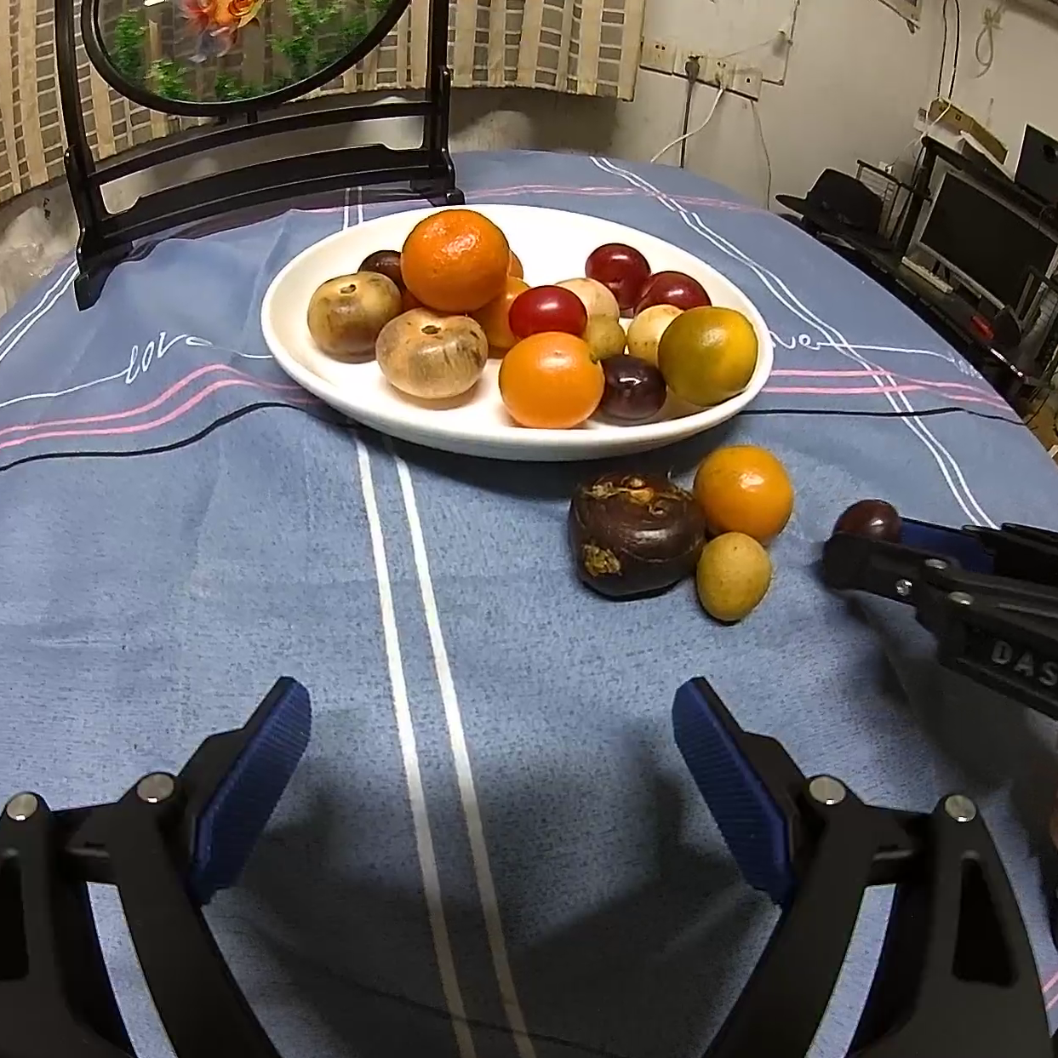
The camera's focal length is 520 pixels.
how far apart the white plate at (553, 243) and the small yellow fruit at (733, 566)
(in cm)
Approximately 26 cm
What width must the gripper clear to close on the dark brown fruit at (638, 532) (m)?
Approximately 0.04 m
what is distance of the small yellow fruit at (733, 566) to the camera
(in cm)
Approximately 15 cm
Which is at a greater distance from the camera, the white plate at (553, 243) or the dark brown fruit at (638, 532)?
The white plate
